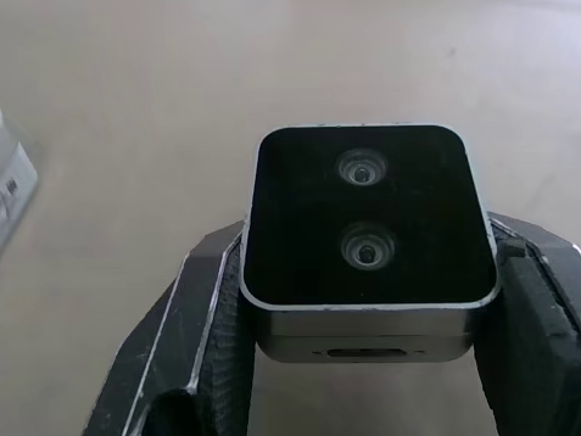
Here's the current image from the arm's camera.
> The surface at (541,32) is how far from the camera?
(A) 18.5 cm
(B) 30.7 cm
(A) 18.5 cm
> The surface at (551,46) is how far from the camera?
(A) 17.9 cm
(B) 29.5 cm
(A) 17.9 cm
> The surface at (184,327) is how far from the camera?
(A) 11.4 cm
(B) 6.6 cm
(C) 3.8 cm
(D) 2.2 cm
(B) 6.6 cm
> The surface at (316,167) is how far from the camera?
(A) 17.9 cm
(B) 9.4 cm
(B) 9.4 cm
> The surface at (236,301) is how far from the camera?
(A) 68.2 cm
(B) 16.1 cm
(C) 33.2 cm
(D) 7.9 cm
(D) 7.9 cm
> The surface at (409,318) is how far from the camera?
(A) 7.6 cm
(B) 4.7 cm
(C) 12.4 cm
(A) 7.6 cm
